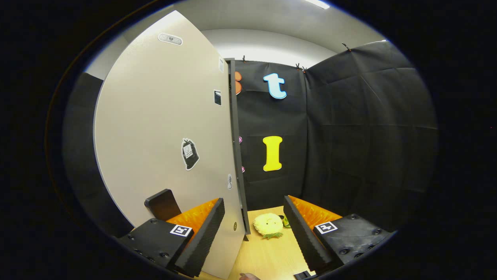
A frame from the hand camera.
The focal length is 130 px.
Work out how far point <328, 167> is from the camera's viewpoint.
84.9 centimetres.
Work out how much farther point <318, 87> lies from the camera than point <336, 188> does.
15.0 centimetres.
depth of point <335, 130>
78.7 centimetres.
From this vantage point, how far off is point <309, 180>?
104.1 centimetres.
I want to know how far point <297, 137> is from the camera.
104.9 centimetres.
